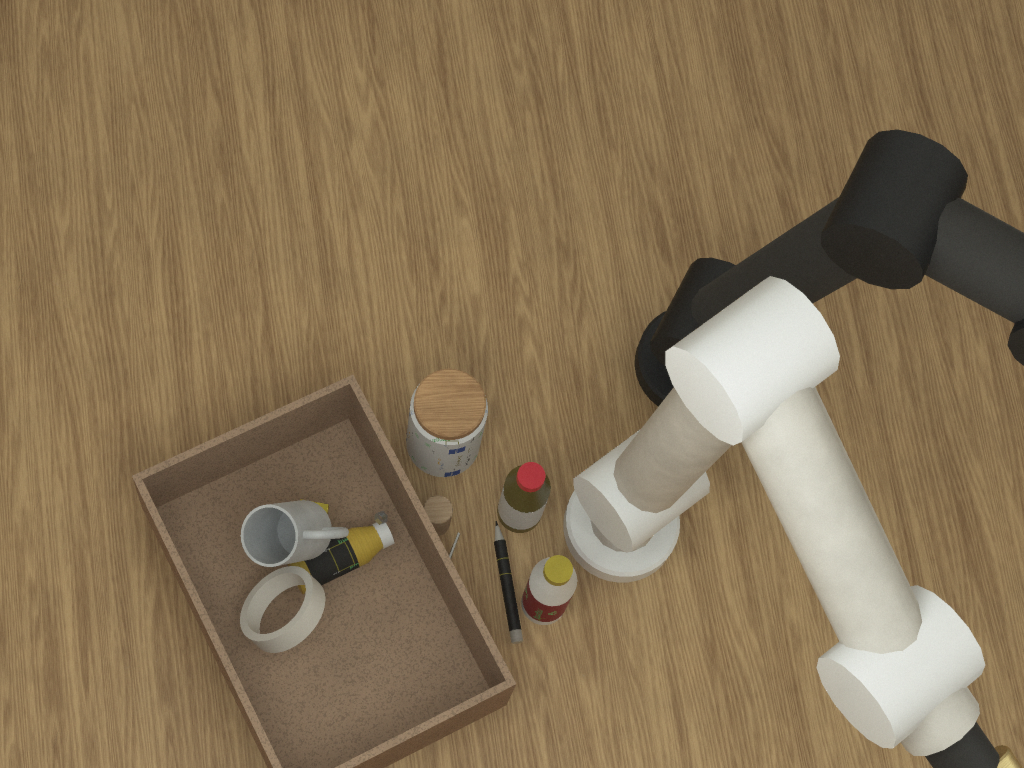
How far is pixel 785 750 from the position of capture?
2147 mm

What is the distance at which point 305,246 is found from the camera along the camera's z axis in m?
2.30

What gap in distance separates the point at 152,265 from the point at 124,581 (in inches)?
14.86

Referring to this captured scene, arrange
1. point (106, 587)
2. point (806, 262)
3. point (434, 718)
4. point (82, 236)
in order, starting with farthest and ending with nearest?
point (82, 236)
point (106, 587)
point (434, 718)
point (806, 262)

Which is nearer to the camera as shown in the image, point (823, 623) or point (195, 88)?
point (823, 623)

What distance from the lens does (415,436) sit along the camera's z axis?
213.2cm

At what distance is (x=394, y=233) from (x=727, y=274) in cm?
45.8

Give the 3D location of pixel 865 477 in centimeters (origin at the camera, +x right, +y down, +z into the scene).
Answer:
(40.9, 10.8, 226.3)

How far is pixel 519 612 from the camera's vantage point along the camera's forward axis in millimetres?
2173

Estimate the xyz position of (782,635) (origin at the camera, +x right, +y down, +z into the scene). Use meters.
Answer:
(0.303, 0.282, 2.190)

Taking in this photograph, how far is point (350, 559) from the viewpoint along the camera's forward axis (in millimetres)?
2134

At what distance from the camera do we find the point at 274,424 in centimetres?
211.6

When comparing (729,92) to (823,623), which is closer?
(823,623)

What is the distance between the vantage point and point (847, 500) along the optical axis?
162.8 centimetres

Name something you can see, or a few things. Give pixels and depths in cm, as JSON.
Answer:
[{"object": "cylinder", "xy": [439, 513], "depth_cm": 214.9}]

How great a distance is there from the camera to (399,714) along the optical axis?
2119 millimetres

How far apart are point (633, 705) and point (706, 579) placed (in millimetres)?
168

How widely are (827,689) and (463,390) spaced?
1.847 ft
